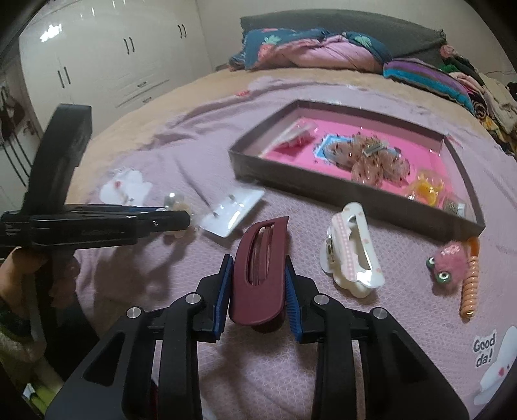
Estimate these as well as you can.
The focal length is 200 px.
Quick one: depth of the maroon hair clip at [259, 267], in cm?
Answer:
10.8 cm
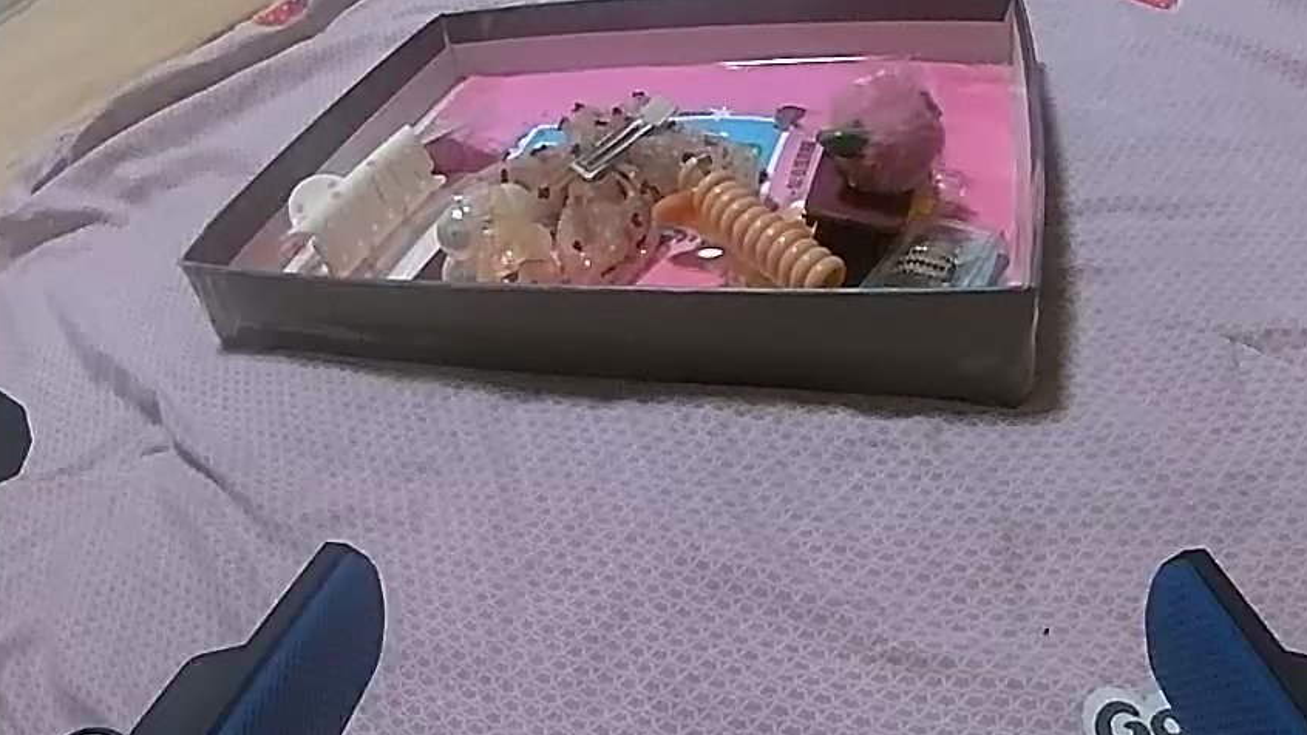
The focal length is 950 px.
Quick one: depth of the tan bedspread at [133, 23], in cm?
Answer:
81.1 cm
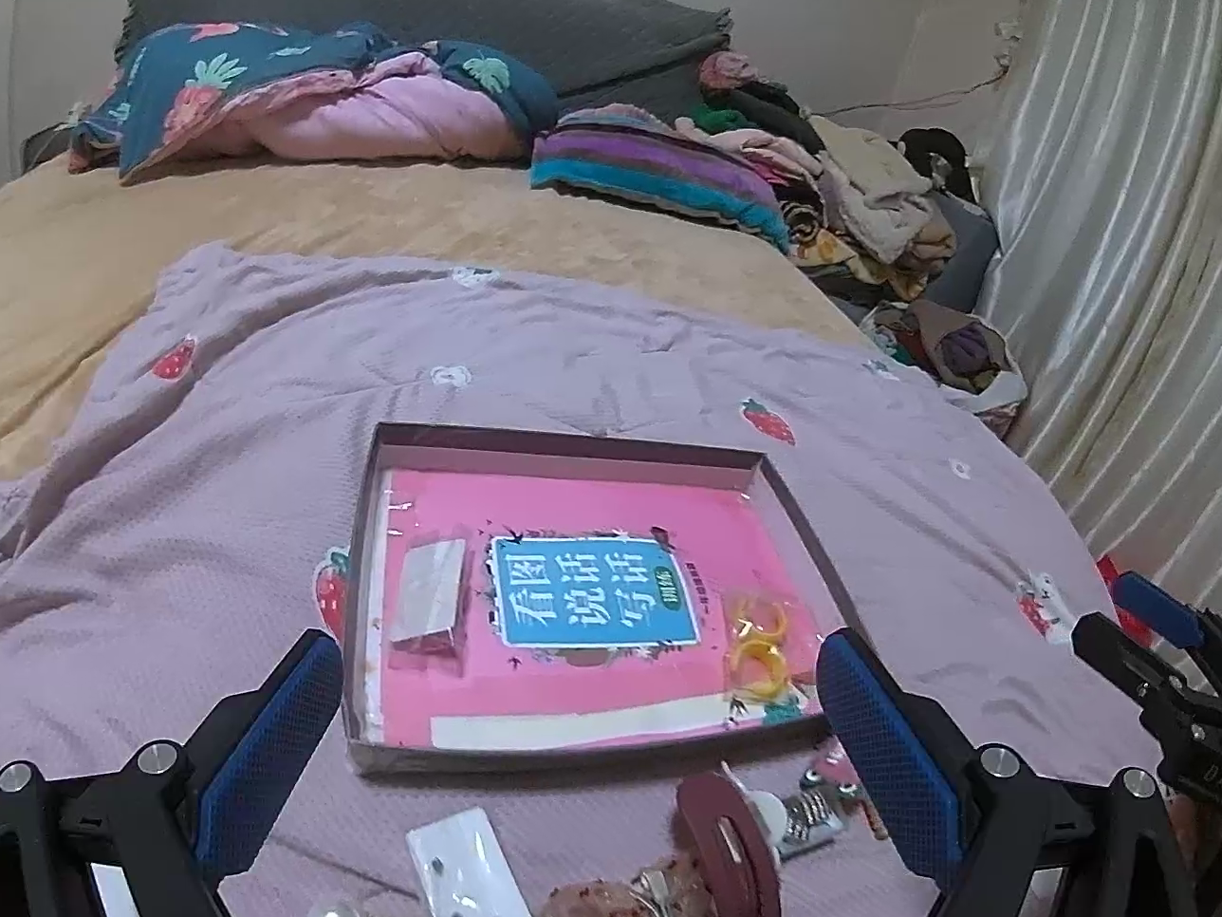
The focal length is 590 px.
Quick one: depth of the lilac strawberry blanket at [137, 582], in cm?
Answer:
27.1 cm
